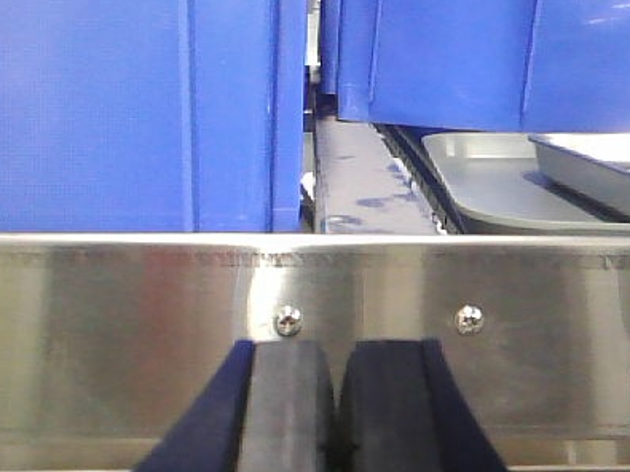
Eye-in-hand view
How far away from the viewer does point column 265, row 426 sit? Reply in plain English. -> Maybe 97 mm.
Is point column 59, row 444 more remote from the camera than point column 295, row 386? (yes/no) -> yes
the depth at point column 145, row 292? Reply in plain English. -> About 248 mm.
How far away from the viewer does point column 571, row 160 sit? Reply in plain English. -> Approximately 433 mm.
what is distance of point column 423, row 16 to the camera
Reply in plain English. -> Around 501 mm.
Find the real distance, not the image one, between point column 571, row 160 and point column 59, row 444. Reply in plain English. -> Just about 305 mm.
